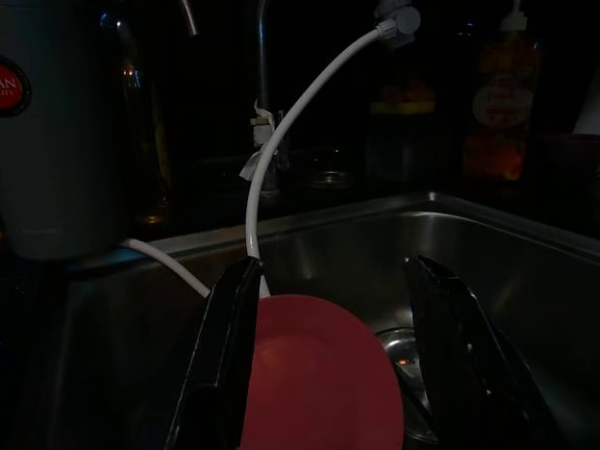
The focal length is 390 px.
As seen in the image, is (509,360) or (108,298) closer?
(509,360)

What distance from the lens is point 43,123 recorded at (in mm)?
323

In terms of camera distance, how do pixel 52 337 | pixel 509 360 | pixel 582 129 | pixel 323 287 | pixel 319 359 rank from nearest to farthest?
1. pixel 509 360
2. pixel 52 337
3. pixel 319 359
4. pixel 323 287
5. pixel 582 129

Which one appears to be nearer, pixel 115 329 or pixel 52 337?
pixel 52 337

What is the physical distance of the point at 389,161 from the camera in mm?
606

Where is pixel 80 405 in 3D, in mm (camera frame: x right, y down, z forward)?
(-159, 131, 287)

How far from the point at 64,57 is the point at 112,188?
0.120 metres

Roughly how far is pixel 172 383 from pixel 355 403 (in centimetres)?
33.2

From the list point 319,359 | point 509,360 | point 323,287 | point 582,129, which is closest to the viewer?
point 509,360

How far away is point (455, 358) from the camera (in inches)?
2.97

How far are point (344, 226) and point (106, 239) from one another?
0.283 meters

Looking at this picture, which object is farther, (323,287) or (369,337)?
(323,287)

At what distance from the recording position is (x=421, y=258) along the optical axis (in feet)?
0.322

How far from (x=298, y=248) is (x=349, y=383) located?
0.603 feet

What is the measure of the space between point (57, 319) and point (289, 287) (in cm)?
25.0

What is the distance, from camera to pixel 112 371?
1.185ft

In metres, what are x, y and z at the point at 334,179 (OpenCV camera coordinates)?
(0.051, -0.069, 0.588)

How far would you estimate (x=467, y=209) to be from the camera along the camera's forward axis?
562 millimetres

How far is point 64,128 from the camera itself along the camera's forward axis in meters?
0.333

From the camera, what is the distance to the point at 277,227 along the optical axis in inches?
19.56

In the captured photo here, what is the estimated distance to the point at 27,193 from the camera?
0.339 metres

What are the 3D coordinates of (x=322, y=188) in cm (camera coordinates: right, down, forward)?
(3.2, -5.3, 56.8)

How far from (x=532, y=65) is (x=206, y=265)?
20.07 inches
